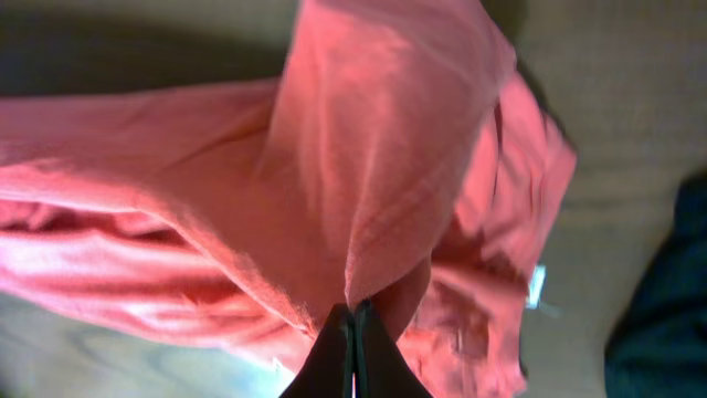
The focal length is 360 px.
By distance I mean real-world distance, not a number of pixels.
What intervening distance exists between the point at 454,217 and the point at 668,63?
0.499 feet

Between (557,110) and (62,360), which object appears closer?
(557,110)

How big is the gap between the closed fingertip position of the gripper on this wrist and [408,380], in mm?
39

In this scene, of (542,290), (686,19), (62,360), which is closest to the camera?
(686,19)

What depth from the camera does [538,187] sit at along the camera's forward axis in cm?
23.9

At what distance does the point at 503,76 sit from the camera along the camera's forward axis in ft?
0.70

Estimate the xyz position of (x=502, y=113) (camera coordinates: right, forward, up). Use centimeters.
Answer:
(9.7, 22.8, 5.4)

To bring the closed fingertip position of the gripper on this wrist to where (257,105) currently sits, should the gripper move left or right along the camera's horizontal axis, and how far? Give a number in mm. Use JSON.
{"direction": "left", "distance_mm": 64}

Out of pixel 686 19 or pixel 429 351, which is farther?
pixel 429 351

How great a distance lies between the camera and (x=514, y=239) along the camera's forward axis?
0.25 metres

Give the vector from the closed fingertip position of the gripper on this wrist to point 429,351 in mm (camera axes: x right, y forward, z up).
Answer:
(59, 173, -80)

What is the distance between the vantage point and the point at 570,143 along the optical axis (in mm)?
232

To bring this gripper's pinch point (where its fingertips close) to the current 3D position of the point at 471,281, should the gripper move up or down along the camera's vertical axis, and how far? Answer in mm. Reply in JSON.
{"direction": "down", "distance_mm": 25}

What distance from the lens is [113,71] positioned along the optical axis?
27.7 centimetres

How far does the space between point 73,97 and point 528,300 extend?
1.302ft

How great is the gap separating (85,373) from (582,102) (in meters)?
0.55

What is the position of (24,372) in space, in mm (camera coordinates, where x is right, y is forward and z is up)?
(-389, 426, -209)

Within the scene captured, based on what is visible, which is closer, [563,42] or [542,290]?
[563,42]

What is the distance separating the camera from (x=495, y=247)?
253mm

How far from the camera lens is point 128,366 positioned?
1.275 ft

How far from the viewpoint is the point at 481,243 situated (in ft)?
0.83

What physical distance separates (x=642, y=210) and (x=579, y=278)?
62 millimetres

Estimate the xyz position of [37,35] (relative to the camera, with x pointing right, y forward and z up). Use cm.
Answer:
(-24.6, 27.9, 12.7)

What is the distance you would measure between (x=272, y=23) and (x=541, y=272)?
0.860ft

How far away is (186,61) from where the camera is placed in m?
0.26

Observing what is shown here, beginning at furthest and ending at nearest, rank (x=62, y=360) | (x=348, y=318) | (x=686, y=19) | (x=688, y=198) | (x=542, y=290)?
1. (x=62, y=360)
2. (x=542, y=290)
3. (x=688, y=198)
4. (x=686, y=19)
5. (x=348, y=318)

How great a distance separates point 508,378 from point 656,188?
0.585ft
